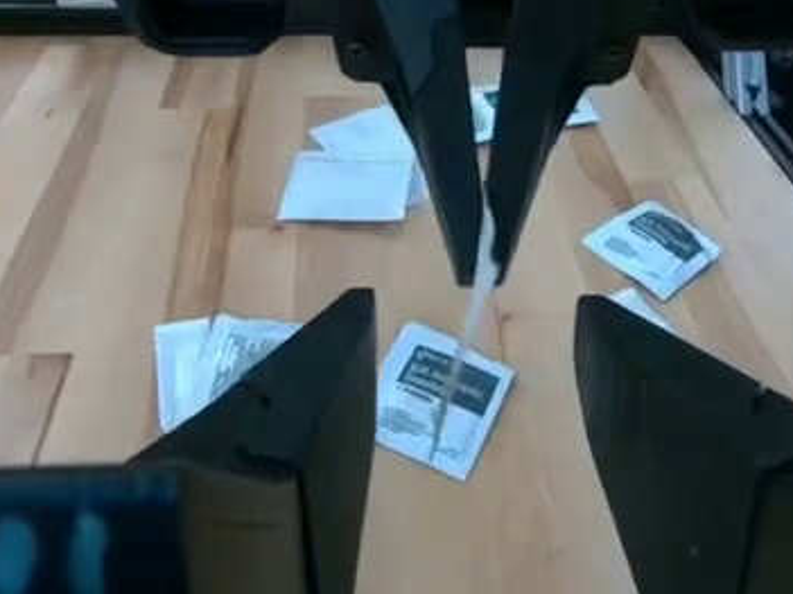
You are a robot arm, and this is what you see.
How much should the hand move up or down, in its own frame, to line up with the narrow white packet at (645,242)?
down 8.8 cm
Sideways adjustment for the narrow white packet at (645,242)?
right 10.0 cm
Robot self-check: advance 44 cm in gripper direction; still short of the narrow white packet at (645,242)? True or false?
false
